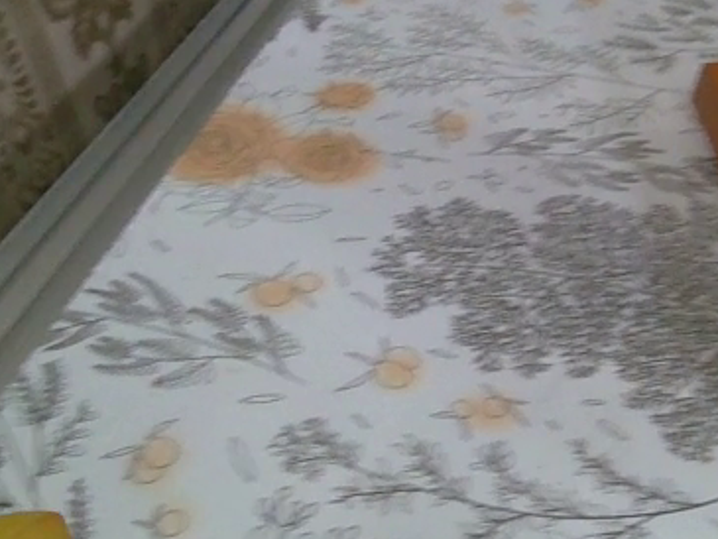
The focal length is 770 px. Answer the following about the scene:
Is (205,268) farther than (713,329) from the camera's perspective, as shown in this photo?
Yes

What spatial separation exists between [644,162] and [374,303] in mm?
124

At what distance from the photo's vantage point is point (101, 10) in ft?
1.176

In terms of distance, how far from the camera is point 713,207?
267 millimetres

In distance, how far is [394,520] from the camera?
193mm

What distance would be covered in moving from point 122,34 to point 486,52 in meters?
0.175

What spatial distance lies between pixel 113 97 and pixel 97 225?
0.440ft

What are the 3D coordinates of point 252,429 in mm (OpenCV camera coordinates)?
(-28, 43, 212)

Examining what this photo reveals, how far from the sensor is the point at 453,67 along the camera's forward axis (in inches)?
12.92

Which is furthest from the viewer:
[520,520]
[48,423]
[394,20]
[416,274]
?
[394,20]

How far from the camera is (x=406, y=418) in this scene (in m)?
0.213

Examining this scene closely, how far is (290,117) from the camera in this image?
1.005 ft

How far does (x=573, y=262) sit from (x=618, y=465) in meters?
0.074

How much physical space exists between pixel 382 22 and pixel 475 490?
0.233 meters

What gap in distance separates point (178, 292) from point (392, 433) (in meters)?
0.084

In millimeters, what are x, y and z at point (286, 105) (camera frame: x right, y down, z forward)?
(-29, -66, 311)

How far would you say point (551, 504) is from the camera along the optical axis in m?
0.194

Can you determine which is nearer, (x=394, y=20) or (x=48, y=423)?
(x=48, y=423)

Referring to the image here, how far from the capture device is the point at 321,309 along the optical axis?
24.0 centimetres

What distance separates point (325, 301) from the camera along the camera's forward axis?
24.2 cm

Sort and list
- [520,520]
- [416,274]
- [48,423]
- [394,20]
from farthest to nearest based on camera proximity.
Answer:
[394,20] > [416,274] > [48,423] > [520,520]

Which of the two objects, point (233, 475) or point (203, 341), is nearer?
point (233, 475)

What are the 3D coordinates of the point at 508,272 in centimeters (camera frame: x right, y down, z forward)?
(4.9, 0.1, 24.8)
